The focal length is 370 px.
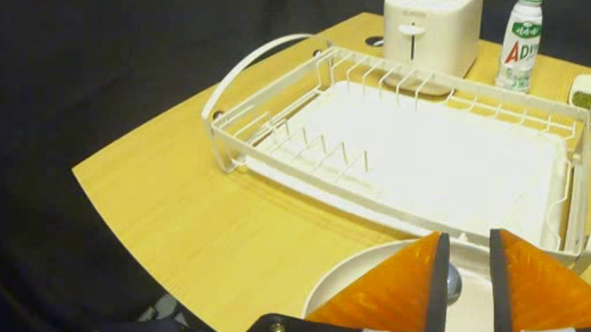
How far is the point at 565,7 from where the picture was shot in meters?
0.623

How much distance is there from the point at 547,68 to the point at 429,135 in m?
0.368

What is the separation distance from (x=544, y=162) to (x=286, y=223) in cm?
31.2

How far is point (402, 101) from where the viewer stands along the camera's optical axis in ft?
1.726

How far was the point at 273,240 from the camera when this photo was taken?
37.1 cm

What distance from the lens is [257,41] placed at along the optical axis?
3.561ft

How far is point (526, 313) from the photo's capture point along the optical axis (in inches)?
3.17

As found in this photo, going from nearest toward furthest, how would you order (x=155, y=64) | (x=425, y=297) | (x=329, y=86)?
(x=425, y=297) < (x=329, y=86) < (x=155, y=64)

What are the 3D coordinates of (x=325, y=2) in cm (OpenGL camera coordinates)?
(5.5, 53.3, -99.8)

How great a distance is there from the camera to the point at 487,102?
49.1cm

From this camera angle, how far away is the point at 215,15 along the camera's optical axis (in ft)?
3.101

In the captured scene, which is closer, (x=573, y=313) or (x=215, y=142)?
(x=573, y=313)

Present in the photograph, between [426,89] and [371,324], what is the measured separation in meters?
0.497

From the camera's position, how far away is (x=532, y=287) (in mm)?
92

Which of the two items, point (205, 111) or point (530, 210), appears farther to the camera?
point (205, 111)

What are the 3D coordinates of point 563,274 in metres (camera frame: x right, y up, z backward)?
(0.077, -0.045, -0.092)

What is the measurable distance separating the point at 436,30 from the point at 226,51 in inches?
28.38

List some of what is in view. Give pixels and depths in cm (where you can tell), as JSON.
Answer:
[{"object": "plate", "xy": [346, 273]}, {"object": "spoon", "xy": [453, 284]}, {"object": "bottle", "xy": [520, 40], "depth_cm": 43.0}]
